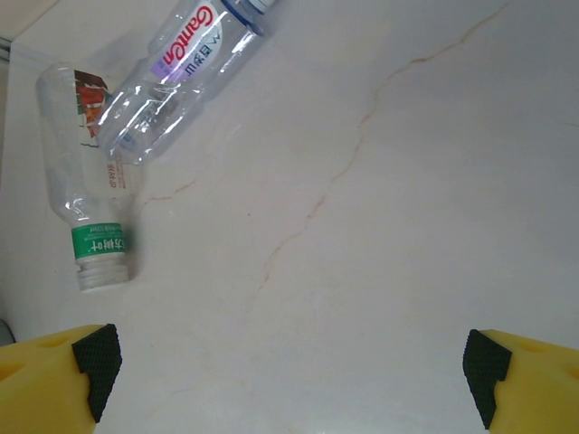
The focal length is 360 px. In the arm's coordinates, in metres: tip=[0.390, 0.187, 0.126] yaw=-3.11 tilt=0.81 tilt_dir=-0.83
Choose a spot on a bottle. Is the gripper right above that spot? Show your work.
Bottle: pixel (208, 38)
Spot straight below the gripper: (412, 301)
Error right in the image ≈ -0.110 m
Error up in the image ≈ 0.163 m
Image right, in the arm's axes = (cos(yaw), sin(yaw)) = (cos(-3.11), sin(-3.11)) = (-1.000, -0.032)
Image up, in the arm's axes = (-sin(yaw), cos(yaw)) = (0.032, -1.000)
Move = error right * image right + error up * image up = -0.110 * (-1.000, -0.032) + 0.163 * (0.032, -1.000) = (0.115, -0.159) m
New position = tip + move = (0.390, 0.187) + (0.115, -0.159) = (0.505, 0.028) m
Length of the move = sqrt(0.115^2 + (-0.159)^2) = 0.196 m
Lined up (within 0.02 m)? 0.196 >= 0.02, so no
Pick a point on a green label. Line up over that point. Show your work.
Green label: pixel (93, 240)
Spot straight below the gripper: (412, 301)
Error right in the image ≈ -0.256 m
Error up in the image ≈ 0.037 m
Image right, in the arm's axes = (cos(yaw), sin(yaw)) = (cos(-3.11), sin(-3.11)) = (-1.000, -0.032)
Image up, in the arm's axes = (-sin(yaw), cos(yaw)) = (0.032, -1.000)
Move = error right * image right + error up * image up = -0.256 * (-1.000, -0.032) + 0.037 * (0.032, -1.000) = (0.257, -0.029) m
New position = tip + move = (0.390, 0.187) + (0.257, -0.029) = (0.647, 0.158) m
Length of the move = sqrt(0.257^2 + (-0.029)^2) = 0.259 m
Lined up before moving (within 0.02 m)? 0.259 >= 0.02, so no
